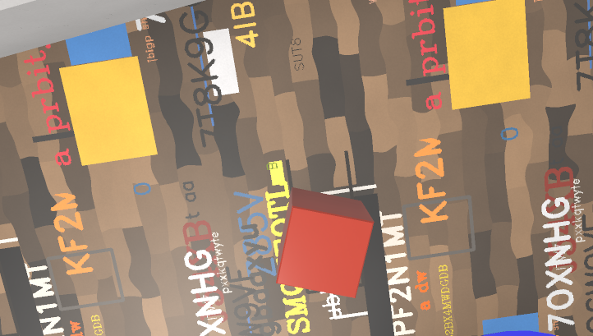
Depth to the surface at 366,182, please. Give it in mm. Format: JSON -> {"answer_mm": 245}
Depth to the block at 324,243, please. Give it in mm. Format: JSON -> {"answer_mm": 210}
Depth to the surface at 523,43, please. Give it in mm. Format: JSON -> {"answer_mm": 233}
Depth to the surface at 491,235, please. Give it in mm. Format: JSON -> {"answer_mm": 252}
